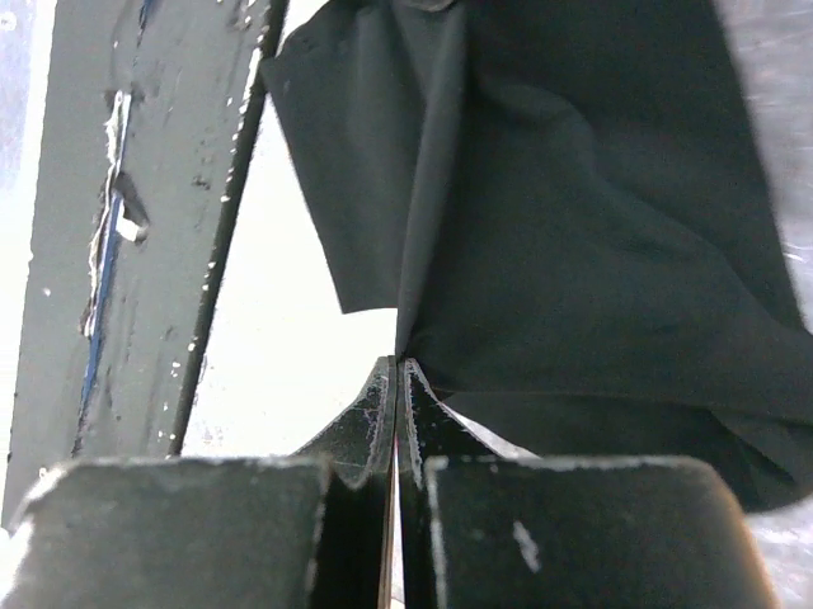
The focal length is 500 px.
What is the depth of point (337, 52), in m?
0.200
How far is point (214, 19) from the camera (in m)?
0.214
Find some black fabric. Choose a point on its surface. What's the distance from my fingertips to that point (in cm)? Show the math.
Where the fingertips would meet: at (397, 375), depth ≈ 14.9 cm
Black fabric: at (531, 176), depth ≈ 17.5 cm
Forward = object depth − fingertip depth = 17.5 − 14.9 = 2.6 cm
Right of the fingertips ≈ 4.7 cm
Down from the fingertips ≈ -6.6 cm
Total distance = √(forward² + right² + down²) = √(2.6² + 4.7² + (-6.6)²) = 8.5 cm
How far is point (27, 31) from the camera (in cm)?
24.5
